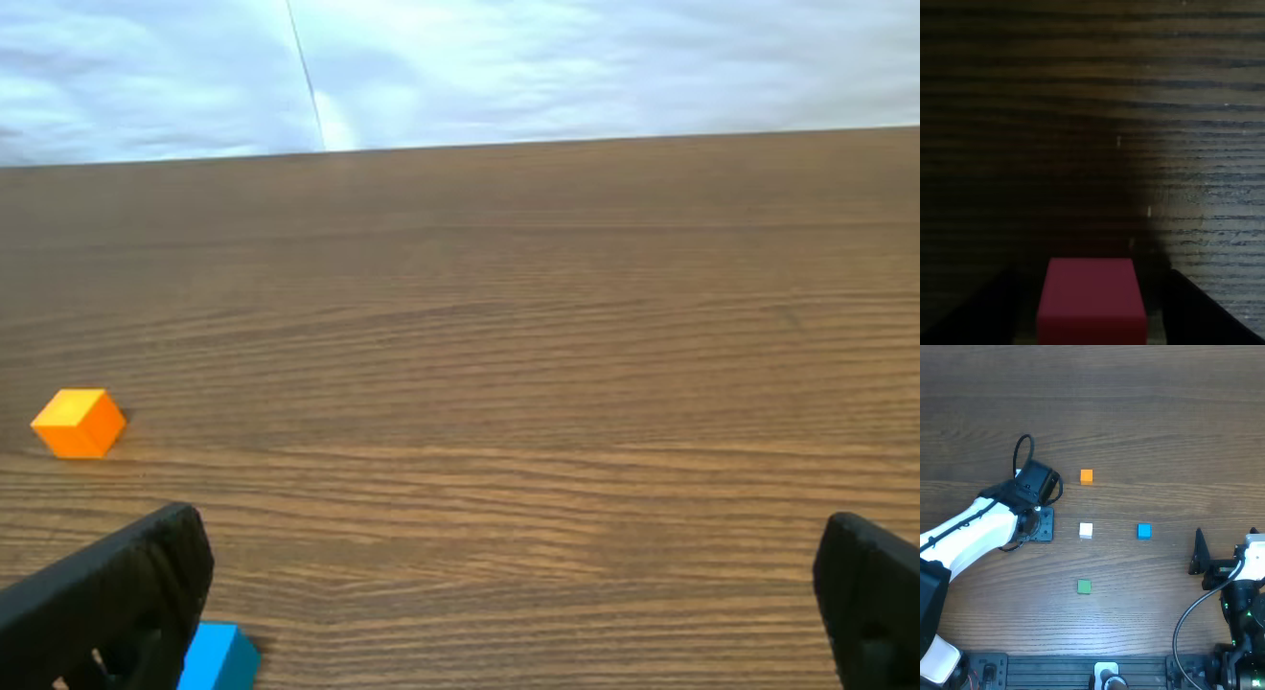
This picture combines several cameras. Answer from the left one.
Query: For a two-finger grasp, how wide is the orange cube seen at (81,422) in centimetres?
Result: 4.1cm.
